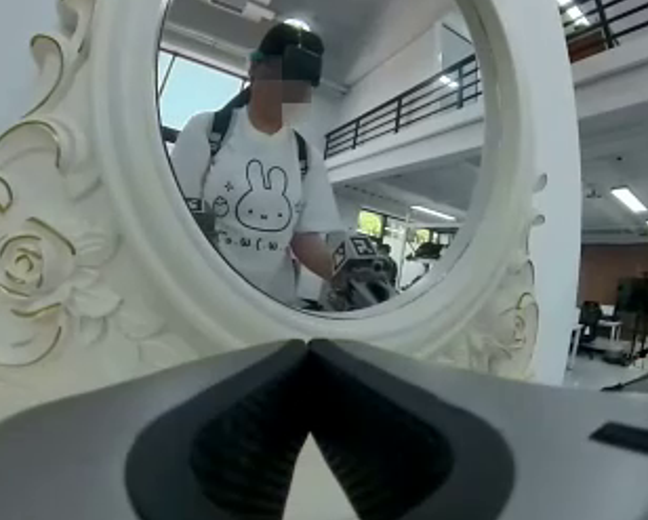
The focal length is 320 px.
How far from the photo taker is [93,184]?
18.4 cm

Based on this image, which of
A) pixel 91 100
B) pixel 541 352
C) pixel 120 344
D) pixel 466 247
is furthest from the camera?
pixel 541 352

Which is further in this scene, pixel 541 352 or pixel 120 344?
pixel 541 352

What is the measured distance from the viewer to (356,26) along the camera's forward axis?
31.5cm

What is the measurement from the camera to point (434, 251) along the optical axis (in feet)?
1.236

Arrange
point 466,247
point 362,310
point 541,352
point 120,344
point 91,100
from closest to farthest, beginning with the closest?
point 91,100
point 120,344
point 362,310
point 466,247
point 541,352

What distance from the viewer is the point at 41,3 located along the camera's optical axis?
0.458 ft

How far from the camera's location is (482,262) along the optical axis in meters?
0.356

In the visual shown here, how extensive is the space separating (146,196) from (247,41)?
188 mm

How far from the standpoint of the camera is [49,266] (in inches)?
6.70

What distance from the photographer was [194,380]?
8.4 cm

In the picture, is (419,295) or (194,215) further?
(419,295)

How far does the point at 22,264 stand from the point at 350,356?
0.210 meters

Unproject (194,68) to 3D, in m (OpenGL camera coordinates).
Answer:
(-0.115, 0.164, -0.231)

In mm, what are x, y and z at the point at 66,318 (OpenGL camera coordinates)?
(-177, -51, -189)

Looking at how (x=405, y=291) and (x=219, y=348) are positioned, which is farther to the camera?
(x=405, y=291)

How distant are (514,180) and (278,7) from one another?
362 mm

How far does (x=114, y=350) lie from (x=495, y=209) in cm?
43.1

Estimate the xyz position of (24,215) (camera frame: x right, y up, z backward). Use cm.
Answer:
(-20.3, 1.8, -16.5)

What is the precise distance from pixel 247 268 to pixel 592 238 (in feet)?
22.247

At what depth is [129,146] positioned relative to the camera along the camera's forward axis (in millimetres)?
186

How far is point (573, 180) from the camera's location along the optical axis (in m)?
0.589

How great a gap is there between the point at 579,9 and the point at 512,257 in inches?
140.15
